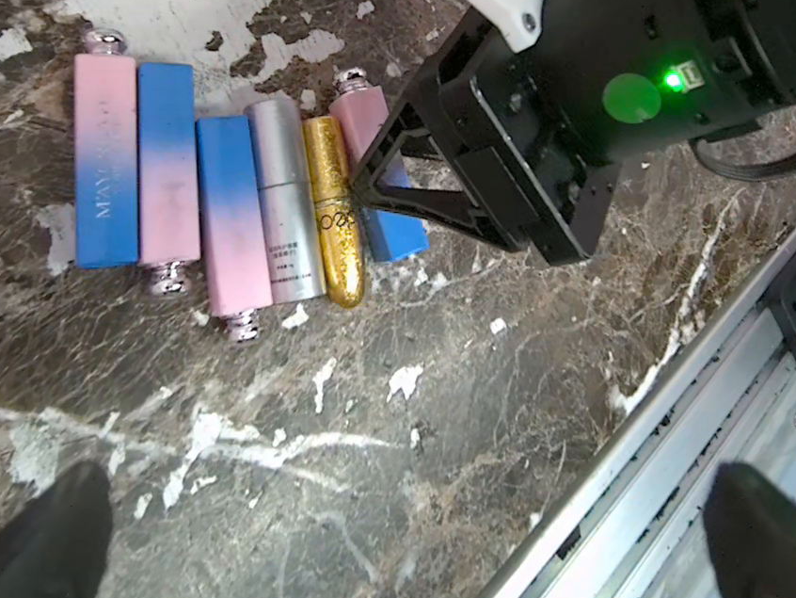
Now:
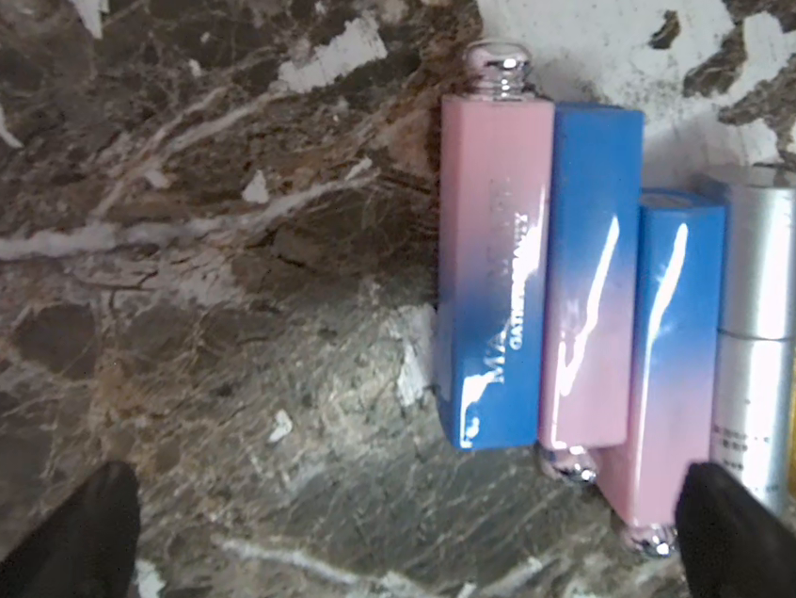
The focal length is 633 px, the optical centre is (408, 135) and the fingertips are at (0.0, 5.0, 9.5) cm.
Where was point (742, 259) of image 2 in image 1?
[263, 141]
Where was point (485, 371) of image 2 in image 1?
[97, 211]
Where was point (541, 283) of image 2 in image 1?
[133, 158]
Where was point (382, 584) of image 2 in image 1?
[41, 418]
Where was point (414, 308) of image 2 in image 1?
[58, 206]
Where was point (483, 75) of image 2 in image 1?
[92, 45]
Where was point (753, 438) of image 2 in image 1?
[288, 245]
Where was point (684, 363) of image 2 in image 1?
[236, 204]
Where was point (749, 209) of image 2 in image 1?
[262, 112]
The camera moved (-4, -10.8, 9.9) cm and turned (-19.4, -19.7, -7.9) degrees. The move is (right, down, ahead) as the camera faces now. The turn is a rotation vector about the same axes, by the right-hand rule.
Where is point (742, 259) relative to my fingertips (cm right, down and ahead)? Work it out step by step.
Match in image 1: (263, 141)
Lens distortion: small
Without the rotation = (263, 141) rotated by (19.4, 19.7, 7.9) degrees = (499, -87)
Disparity in y = -87 - 259 = -346 px
Pixels from centre = -87 - 135 = -222 px
Depth = (focal length * move down - pixels from centre * move ahead) / disparity = (633 * (-10.8) - (-222) * 9.9) / (-346) = (-6836.4 - (-2197.8)) / (-346) = -4638.6 / (-346) = 13.4 cm
Right of the camera = (x - centre x) * depth / focal length = (742 - 408) * 13.4 / 633 = 7.1 cm
Down from the camera = (y - centre y) * depth / focal length = (259 - 135) * 13.4 / 633 = 2.6 cm
Offset = (right, down, depth) - fingertips = (7.1, 2.6, 13.4) - (0.0, 5.0, 9.5) = (7.1, -2.4, 3.9) cm
Between the fingers? no
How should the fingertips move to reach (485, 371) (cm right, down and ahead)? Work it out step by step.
Match in image 1: (97, 211)
Lens distortion: small
Without the rotation = (97, 211) rotated by (19.4, 19.7, 7.9) degrees = (341, -31)
Disparity in y = -31 - 371 = -402 px
Pixels from centre = -31 - 135 = -166 px
Depth = (focal length * move down - pixels from centre * move ahead) / disparity = (633 * (-10.8) - (-166) * 9.9) / (-402) = (-6836.4 - (-1643.4)) / (-402) = -5193 / (-402) = 12.9 cm
Right of the camera: about 1.6 cm
Down from the camera: about 4.5 cm
Offset = (right, down, depth) - fingertips = (1.6, 4.5, 12.9) - (0.0, 5.0, 9.5) = (1.6, -0.5, 3.4) cm
Between the fingers? no
